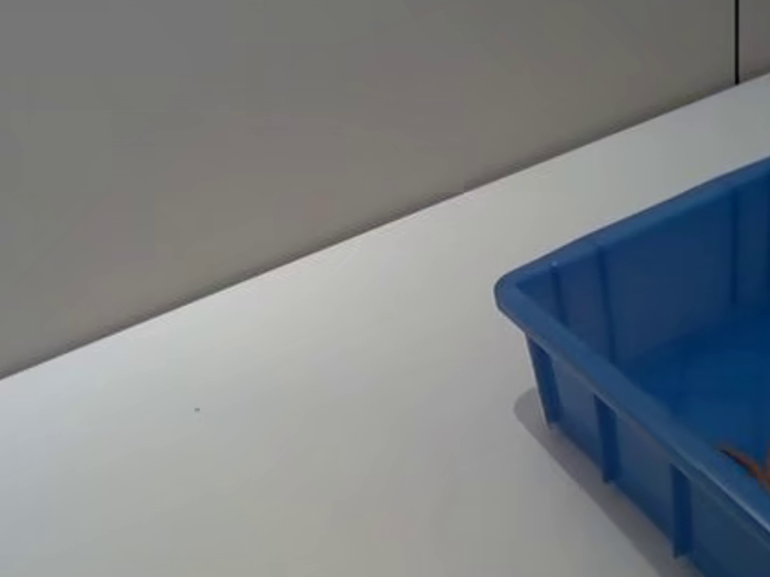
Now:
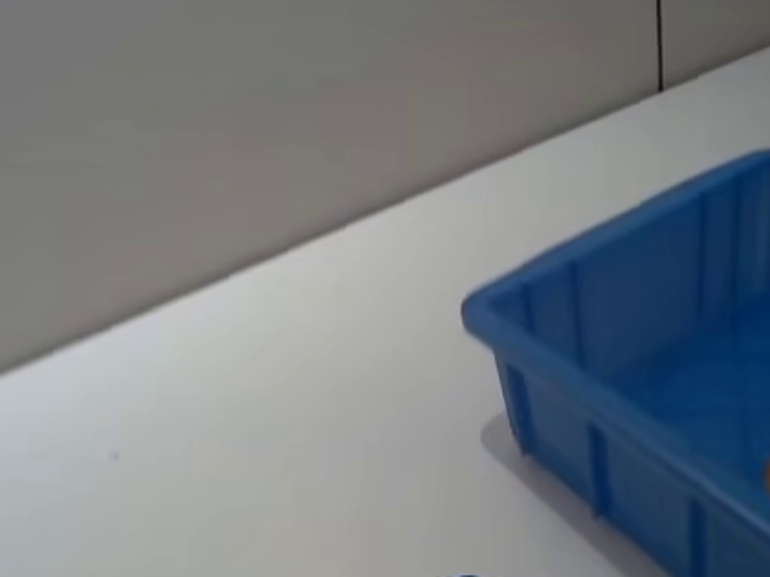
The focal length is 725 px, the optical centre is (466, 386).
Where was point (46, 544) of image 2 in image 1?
[137, 480]
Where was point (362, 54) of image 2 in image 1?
[436, 50]
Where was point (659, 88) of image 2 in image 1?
[734, 81]
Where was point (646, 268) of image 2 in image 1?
[674, 258]
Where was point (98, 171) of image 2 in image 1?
[196, 158]
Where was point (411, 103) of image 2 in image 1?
[482, 96]
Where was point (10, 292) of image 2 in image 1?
[119, 264]
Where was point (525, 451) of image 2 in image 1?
[550, 422]
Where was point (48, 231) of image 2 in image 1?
[152, 211]
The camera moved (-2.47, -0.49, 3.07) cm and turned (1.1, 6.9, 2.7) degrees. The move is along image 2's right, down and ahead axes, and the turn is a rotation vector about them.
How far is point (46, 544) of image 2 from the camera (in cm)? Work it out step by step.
In image 1: (137, 480)
Lens distortion: small
Without the rotation = (137, 480) rotated by (-1.1, -6.9, -2.7) degrees = (29, 519)
Parallax in y = 519 - 544 = -25 px
Pixels from centre = 519 - 386 = 133 px
Depth = (focal length * move down - pixels from centre * move ahead) / parallax = (725 * (-0.49) - 133 * 3.07) / (-25) = (-355.25 - 408.31) / (-25) = -763.56 / (-25) = 30.5 cm
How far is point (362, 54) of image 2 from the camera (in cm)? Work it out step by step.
In image 1: (436, 50)
Lens distortion: small
Without the rotation = (436, 50) rotated by (-1.1, -6.9, -2.7) degrees = (333, 66)
Parallax in x = 333 - 362 = -29 px
Pixels from centre = 333 - 466 = -133 px
Depth = (focal length * move right - pixels from centre * move ahead) / parallax = (725 * (-2.47) - (-133) * 3.07) / (-29) = (-1790.75 - (-408.31)) / (-29) = -1382.44 / (-29) = 47.7 cm
